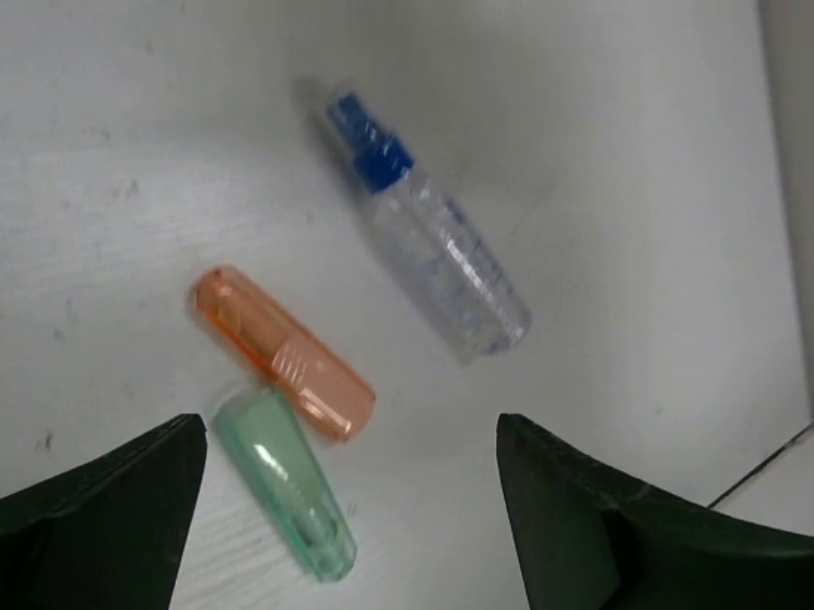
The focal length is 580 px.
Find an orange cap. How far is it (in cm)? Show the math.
Position in the image: (284, 353)
Endpoints: (200, 278), (362, 426)
Size in the image = √((362 - 200)² + (426 - 278)²) = 219 px
Real size ≈ 8.5 cm
Distance = focal length · real size / size in the image = 580 · 8.5 / 219 = 22.5 cm
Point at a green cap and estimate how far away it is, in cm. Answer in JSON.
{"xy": [284, 482], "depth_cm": 21.6}
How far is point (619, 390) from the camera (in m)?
0.348
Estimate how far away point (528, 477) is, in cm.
12.0
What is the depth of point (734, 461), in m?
0.423
